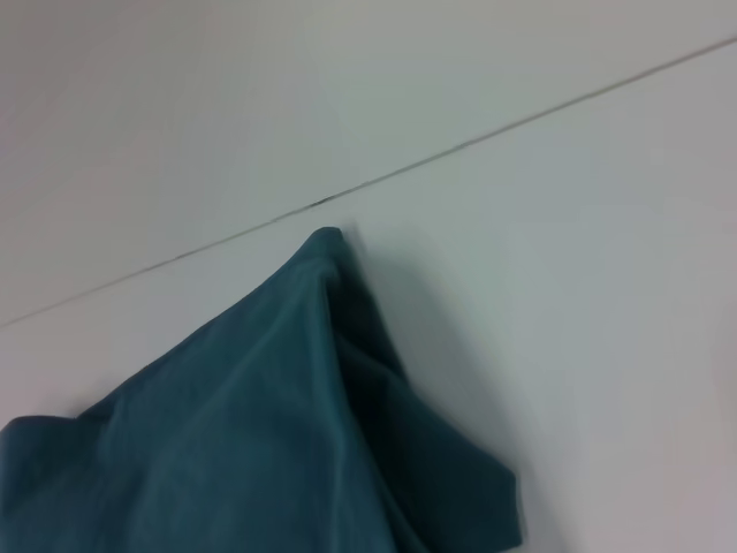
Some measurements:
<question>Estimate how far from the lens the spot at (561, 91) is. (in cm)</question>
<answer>34.2</answer>
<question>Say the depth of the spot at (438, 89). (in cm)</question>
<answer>38.6</answer>
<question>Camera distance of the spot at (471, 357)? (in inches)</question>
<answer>12.3</answer>
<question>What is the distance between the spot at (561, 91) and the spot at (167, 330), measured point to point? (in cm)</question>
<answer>26.5</answer>
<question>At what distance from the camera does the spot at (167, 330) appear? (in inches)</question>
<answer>16.9</answer>
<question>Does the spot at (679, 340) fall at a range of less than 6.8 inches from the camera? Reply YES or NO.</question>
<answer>NO</answer>
